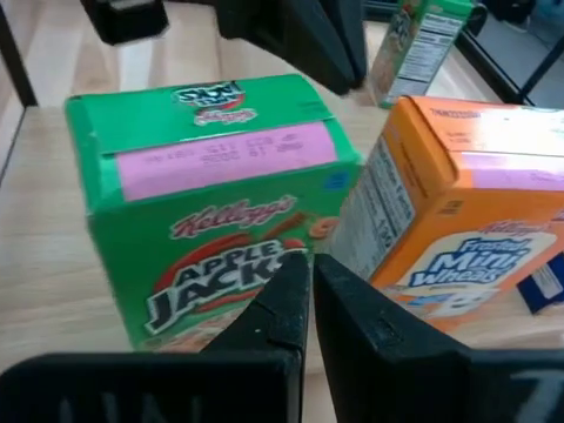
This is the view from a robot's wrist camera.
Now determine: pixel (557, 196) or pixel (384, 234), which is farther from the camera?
Pixel (384, 234), I'd say.
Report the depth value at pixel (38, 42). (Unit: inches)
That's 14.9 inches.
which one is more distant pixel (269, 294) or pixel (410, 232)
Pixel (410, 232) lies farther out.
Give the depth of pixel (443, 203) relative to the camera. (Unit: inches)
Estimated at 4.4 inches.
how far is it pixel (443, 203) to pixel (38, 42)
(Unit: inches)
Estimated: 16.8 inches.
